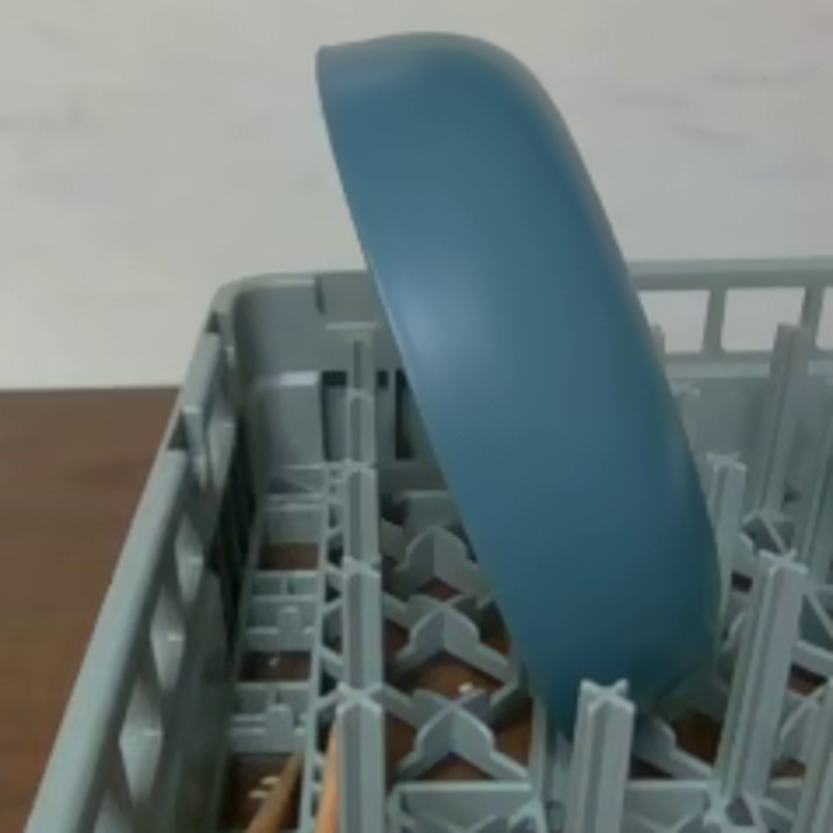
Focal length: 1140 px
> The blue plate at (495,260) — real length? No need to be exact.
6 inches.
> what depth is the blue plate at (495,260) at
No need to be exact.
9 inches.
